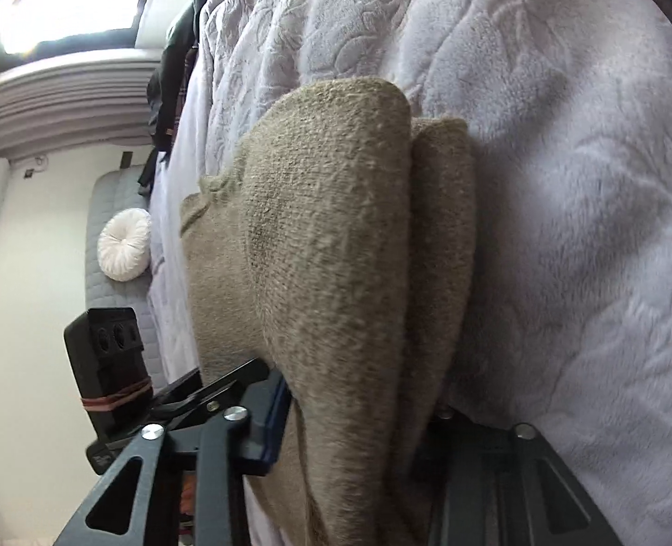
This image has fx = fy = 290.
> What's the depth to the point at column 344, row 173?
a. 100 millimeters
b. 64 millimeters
b
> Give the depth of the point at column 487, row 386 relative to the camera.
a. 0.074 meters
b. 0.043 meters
a
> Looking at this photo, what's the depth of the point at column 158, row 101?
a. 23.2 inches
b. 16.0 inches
a
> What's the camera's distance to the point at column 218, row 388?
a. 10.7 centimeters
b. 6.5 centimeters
a
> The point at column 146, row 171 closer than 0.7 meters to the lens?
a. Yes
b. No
b
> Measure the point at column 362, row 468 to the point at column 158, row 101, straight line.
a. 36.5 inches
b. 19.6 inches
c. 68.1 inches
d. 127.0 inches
a
